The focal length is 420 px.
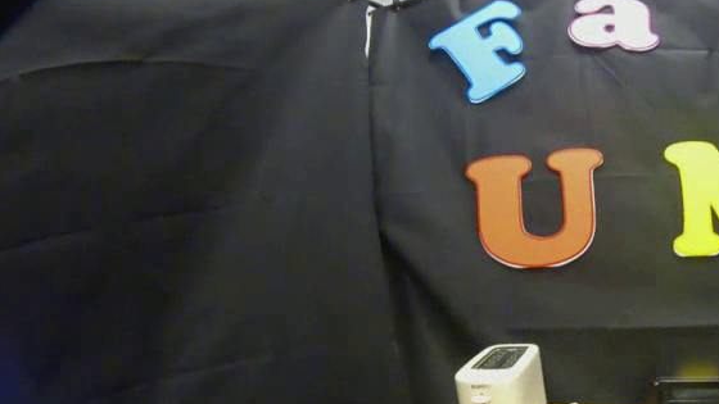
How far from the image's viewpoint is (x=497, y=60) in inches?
36.17

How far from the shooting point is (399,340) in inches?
35.99

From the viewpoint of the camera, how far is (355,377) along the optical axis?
823 millimetres

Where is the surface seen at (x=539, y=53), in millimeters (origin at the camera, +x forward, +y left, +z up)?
(872, -375, 430)

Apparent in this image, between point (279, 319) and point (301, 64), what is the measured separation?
61.4cm

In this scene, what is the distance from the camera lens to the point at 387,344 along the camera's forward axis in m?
0.887

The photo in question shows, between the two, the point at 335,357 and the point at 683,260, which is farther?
the point at 335,357

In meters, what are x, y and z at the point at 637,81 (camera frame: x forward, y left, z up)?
(0.728, -0.552, 0.348)

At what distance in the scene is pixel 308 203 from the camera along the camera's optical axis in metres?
0.858

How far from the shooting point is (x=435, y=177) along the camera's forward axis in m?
0.926

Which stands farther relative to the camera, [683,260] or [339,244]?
[339,244]

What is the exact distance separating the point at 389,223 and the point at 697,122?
0.725m

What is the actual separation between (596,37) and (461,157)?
0.464m

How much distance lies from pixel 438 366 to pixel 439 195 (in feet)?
1.513

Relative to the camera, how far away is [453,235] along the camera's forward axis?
888mm

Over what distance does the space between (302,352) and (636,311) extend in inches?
27.00

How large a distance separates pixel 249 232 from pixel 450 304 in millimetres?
474

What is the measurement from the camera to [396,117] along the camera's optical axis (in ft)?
3.181

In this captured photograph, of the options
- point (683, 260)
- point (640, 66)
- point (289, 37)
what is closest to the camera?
point (683, 260)

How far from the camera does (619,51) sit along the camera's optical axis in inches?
29.99

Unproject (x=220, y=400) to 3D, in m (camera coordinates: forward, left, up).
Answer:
(0.657, 0.292, -0.370)

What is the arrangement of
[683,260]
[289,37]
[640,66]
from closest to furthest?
[683,260] < [640,66] < [289,37]

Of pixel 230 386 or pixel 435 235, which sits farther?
pixel 435 235
